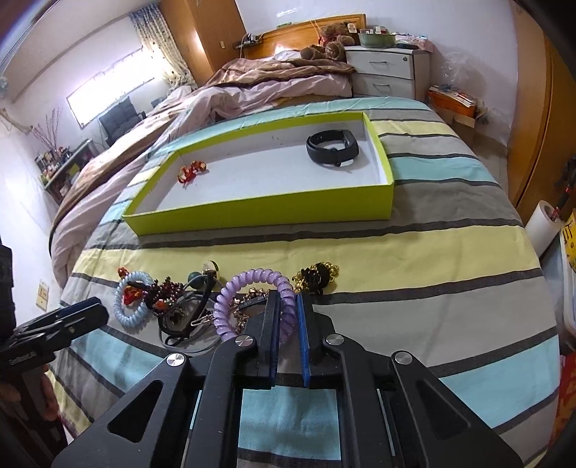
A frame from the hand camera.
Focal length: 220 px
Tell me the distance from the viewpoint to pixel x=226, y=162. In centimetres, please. Depth: 27.6 cm.
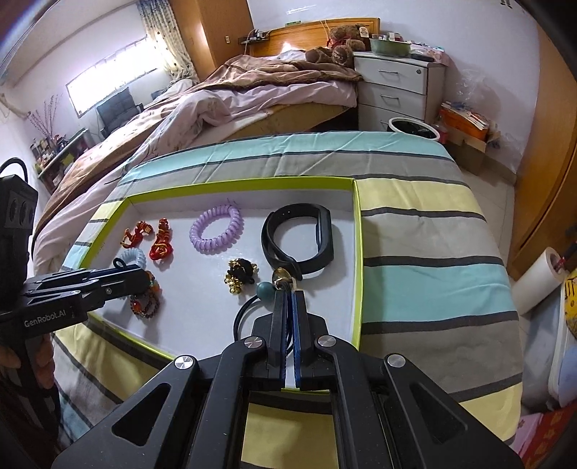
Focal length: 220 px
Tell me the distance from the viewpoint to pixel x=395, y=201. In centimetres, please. Depth: 18.5 cm.
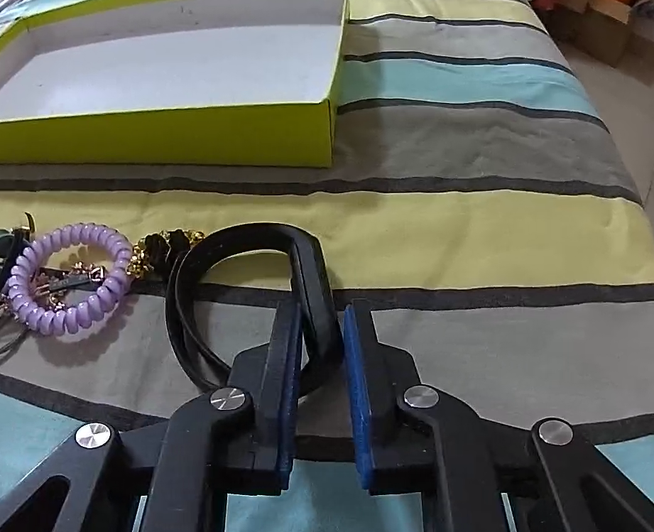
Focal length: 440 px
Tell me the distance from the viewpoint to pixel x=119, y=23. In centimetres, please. Depth: 26.5 cm.
